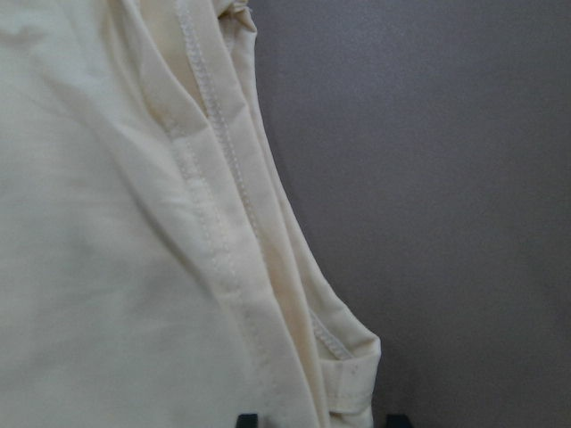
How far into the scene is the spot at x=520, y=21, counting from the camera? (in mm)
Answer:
188 mm
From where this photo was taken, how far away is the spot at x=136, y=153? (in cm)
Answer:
17.7 cm
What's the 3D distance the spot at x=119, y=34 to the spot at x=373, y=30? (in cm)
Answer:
12.2 cm
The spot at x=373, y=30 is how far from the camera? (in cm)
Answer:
19.4 cm
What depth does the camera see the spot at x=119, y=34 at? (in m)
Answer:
0.201 m
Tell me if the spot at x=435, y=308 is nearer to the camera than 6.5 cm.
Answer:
no
